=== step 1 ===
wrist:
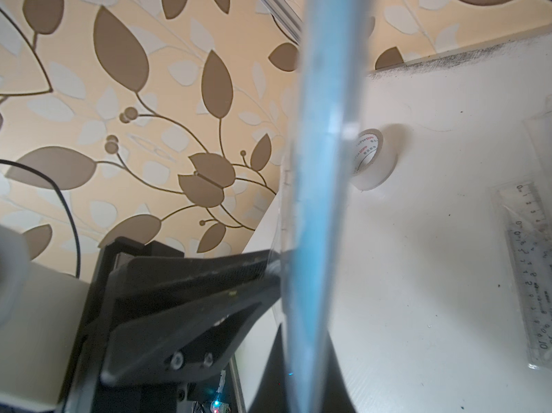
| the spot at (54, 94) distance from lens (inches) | 21.2 |
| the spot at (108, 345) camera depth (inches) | 4.4 |
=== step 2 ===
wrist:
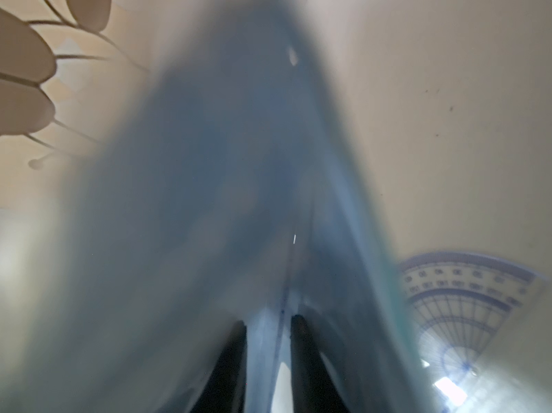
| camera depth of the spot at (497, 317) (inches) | 3.6 |
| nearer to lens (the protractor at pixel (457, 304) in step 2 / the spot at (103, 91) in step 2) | protractor at pixel (457, 304) in step 2 |
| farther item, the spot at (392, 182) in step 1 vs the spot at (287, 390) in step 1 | spot at (392, 182) in step 1 |
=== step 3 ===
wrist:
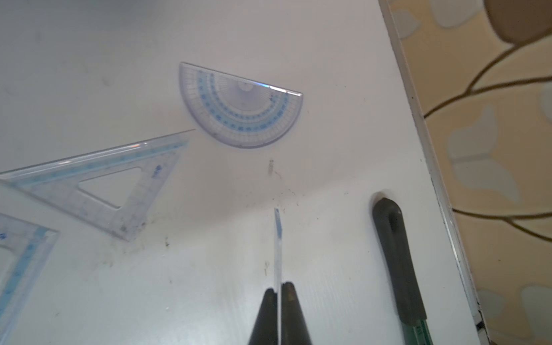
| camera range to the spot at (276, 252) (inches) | 7.5 |
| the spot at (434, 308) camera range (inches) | 9.2 |
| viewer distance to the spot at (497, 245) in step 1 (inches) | 8.5 |
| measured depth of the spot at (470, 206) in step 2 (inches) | 3.8 |
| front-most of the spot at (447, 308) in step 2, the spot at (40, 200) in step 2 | spot at (447, 308) in step 2 |
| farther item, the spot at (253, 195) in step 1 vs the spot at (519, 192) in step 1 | spot at (253, 195) in step 1 |
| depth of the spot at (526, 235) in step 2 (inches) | 3.4 |
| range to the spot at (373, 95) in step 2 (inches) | 4.9 |
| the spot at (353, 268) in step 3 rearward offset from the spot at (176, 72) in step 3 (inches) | 1.1 |
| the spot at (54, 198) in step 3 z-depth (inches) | 5.9 |
